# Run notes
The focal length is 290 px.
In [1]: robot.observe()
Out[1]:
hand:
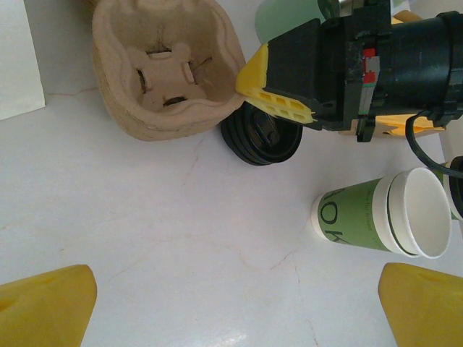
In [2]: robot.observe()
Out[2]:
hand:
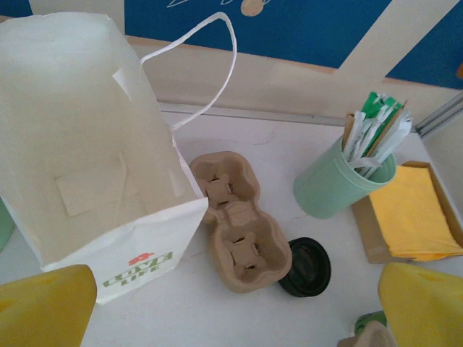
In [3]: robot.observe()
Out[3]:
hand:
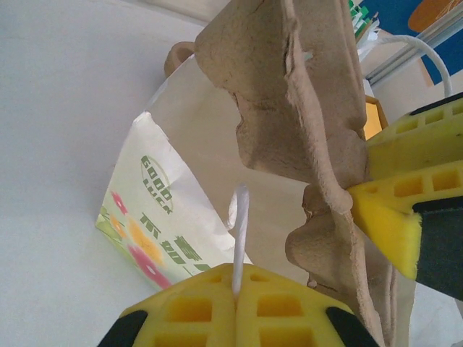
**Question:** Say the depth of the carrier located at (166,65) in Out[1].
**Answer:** 24.4 cm

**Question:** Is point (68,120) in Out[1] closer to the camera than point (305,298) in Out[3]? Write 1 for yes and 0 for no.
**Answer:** 0

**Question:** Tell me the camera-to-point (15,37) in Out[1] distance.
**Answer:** 14.1 cm

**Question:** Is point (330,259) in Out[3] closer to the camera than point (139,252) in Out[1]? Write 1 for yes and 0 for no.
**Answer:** 1

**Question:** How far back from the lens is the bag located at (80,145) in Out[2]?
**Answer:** 40.0 cm

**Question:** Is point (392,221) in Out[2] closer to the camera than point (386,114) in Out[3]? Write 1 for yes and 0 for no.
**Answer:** 1

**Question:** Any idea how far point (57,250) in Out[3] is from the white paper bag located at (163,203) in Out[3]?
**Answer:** 22.8 cm

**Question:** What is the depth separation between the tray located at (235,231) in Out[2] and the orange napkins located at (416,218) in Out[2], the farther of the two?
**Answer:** 15.3 cm

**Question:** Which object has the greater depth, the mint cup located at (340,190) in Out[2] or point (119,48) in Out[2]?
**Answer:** the mint cup located at (340,190) in Out[2]

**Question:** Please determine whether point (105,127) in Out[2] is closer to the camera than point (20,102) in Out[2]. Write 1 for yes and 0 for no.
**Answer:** 0

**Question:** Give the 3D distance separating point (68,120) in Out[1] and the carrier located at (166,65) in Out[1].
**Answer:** 9.6 cm

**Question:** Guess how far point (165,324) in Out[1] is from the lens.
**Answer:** 25.3 cm

